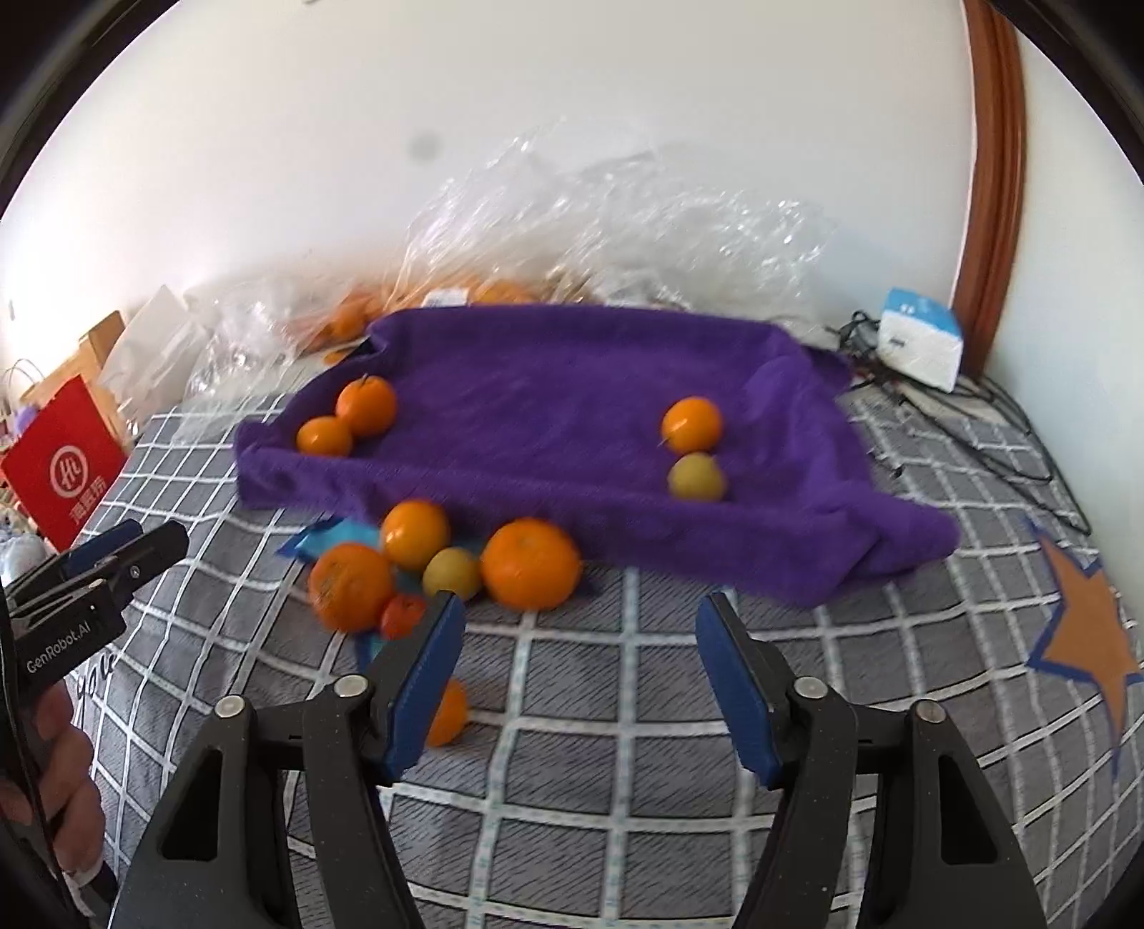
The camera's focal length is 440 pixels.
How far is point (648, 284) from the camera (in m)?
0.35
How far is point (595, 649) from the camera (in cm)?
16.7
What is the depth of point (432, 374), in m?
0.32
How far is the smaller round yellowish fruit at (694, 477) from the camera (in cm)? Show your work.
Physical size ≈ 2.7 cm
Edge pixels: (668, 477), (724, 477)
Size in pixels = 724 − 668 = 56 px
Distance from the camera = focal length × physical size ÷ size in pixels = 440 × 2.7 ÷ 56 = 21.2 cm
